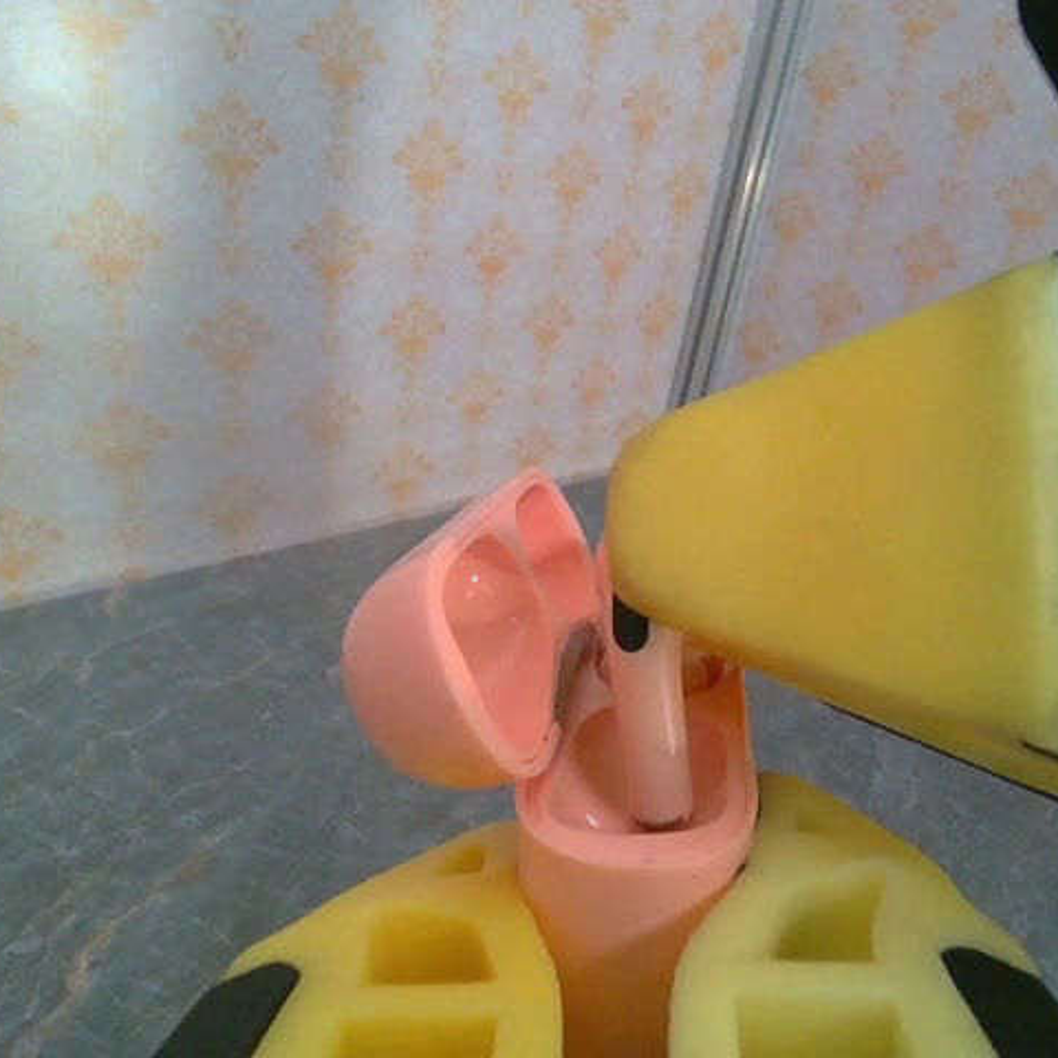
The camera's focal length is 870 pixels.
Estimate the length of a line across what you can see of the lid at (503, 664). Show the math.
Physical size: about 2.1 cm
Edge pixels: (415, 550), (558, 734)
Size in the image = sqrt((558 - 415)^2 + (734 - 550)^2) = 233 px
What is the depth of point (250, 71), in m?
0.518
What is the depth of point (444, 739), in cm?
6.8
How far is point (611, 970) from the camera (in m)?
0.071
